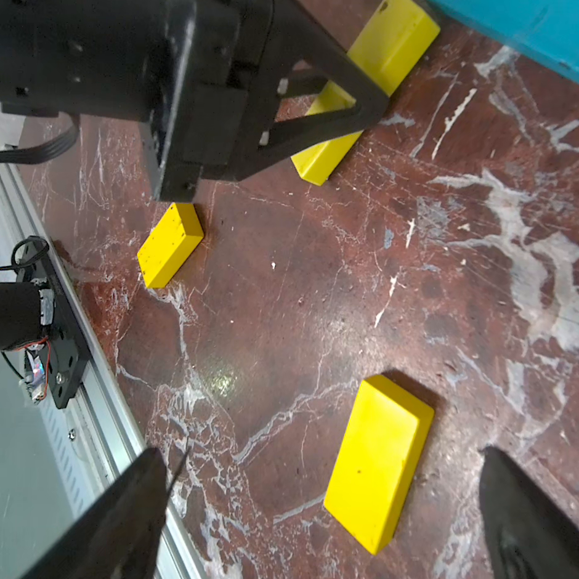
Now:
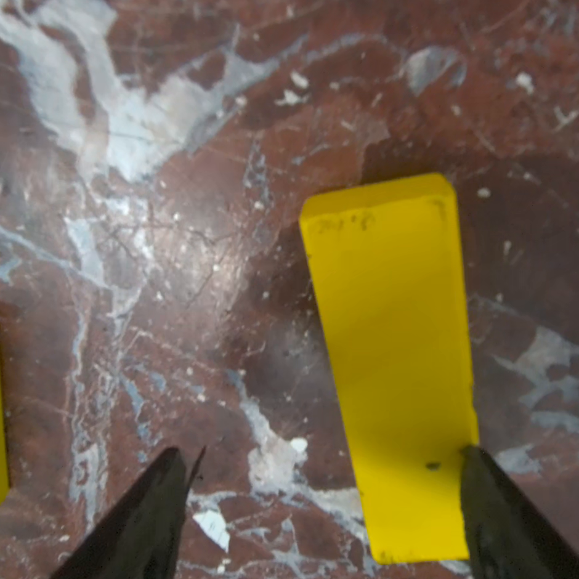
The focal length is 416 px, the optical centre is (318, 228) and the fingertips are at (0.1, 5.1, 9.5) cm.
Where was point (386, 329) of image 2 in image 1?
out of view
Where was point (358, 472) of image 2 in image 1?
out of view
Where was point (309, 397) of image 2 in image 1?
out of view
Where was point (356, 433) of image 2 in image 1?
out of view
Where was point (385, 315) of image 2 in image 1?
out of view
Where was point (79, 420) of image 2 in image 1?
[465, 507]
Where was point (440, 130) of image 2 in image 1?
out of view
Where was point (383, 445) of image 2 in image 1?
out of view
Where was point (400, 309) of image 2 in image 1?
out of view
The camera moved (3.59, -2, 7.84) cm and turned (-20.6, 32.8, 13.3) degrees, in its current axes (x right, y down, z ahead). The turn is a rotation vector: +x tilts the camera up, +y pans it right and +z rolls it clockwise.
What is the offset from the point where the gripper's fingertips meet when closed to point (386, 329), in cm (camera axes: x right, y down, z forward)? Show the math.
Same point in image 1: out of view, so can't triangulate
Depth by eye: about 8.7 cm
Right of the camera = (x - centre x) * depth / focal length = (386 - 318) * 8.7 / 416 = 1.4 cm
Down from the camera = (y - centre y) * depth / focal length = (329 - 228) * 8.7 / 416 = 2.1 cm
From the fingertips = (right, down, depth) - fingertips = (1.4, 2.1, 8.7) - (0.1, 5.1, 9.5) = (1.3, -3.0, -0.8) cm
If I closed now, would that point be between the fingertips? no
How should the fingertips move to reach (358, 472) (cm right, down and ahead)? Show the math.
Same point in image 1: out of view, so can't triangulate
Depth by eye: about 10.0 cm
Right of the camera: about 1.0 cm
Down from the camera: about 5.5 cm
From the fingertips = (right, down, depth) - fingertips = (1.0, 5.5, 10.0) - (0.1, 5.1, 9.5) = (0.9, 0.4, 0.5) cm
If I closed now, would that point be between the fingertips? yes
